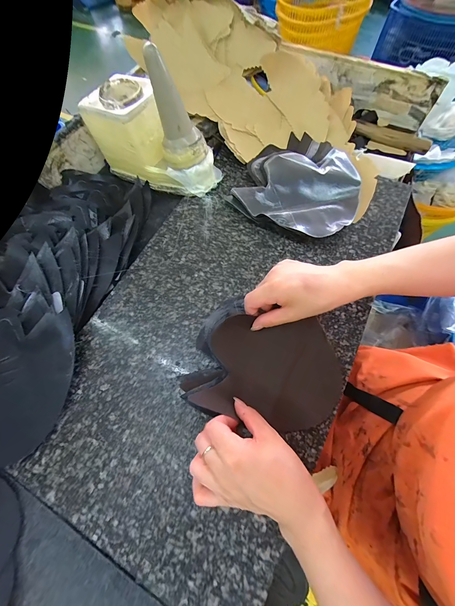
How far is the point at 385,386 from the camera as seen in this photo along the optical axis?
1.244 ft

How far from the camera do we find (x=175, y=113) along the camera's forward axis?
1.182 feet

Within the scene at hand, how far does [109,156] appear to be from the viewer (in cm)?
45.3

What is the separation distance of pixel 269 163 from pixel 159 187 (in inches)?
7.61

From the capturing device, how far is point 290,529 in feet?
0.758

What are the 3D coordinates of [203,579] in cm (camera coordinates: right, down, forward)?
(-2.4, 27.7, 25.6)

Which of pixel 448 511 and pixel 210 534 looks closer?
pixel 448 511

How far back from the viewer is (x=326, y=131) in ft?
1.499

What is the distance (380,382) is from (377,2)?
2.725 m

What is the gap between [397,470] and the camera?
28.3 centimetres

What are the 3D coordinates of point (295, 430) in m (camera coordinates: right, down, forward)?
(0.080, 0.150, 0.302)

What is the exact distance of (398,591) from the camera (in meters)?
0.309

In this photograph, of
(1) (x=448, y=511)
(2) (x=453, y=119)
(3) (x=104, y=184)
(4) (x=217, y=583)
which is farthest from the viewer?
(2) (x=453, y=119)

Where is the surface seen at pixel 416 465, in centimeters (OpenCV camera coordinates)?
(18.8, 16.1, 25.4)

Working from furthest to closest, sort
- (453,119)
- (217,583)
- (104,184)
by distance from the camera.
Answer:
(453,119), (104,184), (217,583)

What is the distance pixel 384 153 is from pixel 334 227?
0.838 ft

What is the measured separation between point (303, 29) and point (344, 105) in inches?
66.30

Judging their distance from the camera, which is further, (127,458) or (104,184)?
(104,184)

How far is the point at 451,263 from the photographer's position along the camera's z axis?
11.37 inches

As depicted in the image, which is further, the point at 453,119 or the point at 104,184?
the point at 453,119

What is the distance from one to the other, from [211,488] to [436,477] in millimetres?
195

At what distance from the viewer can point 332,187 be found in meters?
0.397

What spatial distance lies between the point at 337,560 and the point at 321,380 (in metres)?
0.161
